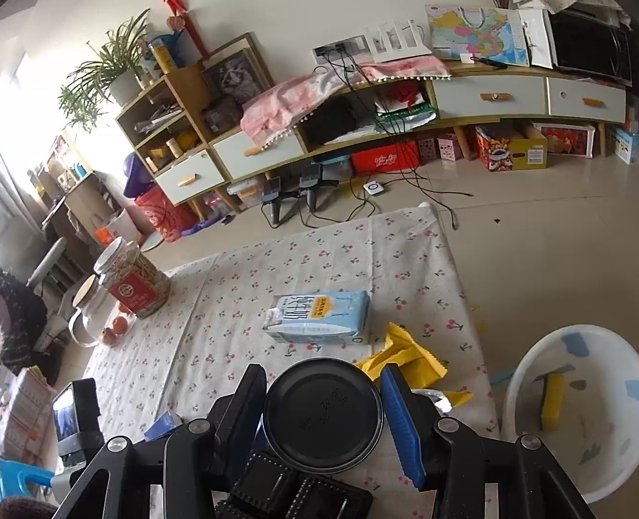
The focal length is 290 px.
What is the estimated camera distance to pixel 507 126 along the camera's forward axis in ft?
3.115

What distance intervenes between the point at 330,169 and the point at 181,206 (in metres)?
0.871

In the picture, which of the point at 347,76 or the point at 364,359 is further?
the point at 347,76

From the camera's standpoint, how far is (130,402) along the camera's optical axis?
352mm

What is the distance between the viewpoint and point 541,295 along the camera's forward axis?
0.548 m

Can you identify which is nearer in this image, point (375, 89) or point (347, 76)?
point (347, 76)

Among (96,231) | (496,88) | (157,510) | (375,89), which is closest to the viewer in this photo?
(157,510)

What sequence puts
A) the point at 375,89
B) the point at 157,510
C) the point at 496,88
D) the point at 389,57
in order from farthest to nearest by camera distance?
1. the point at 375,89
2. the point at 389,57
3. the point at 496,88
4. the point at 157,510

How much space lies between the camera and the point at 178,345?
0.399 m

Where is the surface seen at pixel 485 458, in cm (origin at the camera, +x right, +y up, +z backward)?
(4.5, -5.2, -5.5)

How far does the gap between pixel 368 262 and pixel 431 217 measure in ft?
0.417

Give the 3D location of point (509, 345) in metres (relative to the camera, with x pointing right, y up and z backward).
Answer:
(0.407, -0.172, -0.505)

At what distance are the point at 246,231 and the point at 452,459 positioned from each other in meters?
1.283

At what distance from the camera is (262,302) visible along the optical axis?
0.402m

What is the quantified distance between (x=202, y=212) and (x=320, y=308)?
1387mm

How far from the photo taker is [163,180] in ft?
4.166

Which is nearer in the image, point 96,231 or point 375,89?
point 375,89

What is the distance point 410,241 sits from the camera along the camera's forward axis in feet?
1.245

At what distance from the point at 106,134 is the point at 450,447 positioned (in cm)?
207.2

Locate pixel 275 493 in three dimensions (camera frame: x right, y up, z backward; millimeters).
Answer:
(-34, -170, -161)

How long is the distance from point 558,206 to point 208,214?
5.269 ft

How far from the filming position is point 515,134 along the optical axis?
2.966 feet

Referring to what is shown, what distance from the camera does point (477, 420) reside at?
19.6 cm
